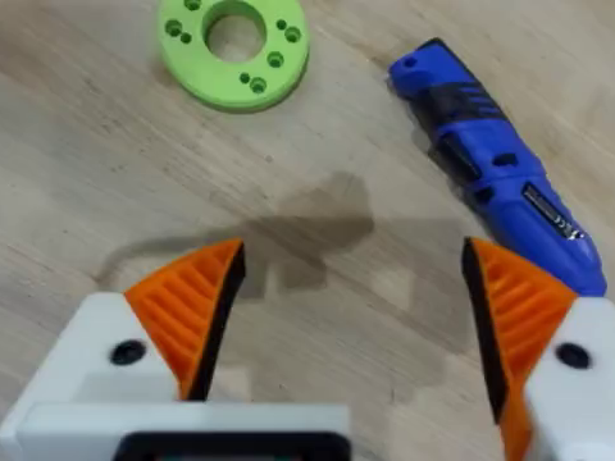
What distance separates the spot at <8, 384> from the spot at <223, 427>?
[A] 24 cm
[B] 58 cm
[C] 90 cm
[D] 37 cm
A
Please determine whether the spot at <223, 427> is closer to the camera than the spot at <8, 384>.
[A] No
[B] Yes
B
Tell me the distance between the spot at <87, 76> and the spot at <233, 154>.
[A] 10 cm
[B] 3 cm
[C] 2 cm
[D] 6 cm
A
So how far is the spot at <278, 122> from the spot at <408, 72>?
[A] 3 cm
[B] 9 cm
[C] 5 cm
B
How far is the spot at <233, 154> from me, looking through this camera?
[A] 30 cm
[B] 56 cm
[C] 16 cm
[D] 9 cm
A
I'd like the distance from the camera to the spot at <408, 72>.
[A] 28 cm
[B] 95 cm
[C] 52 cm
A
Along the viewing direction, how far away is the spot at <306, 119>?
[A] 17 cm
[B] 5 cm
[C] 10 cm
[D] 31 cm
D
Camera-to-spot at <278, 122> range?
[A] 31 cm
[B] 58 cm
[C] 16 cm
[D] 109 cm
A
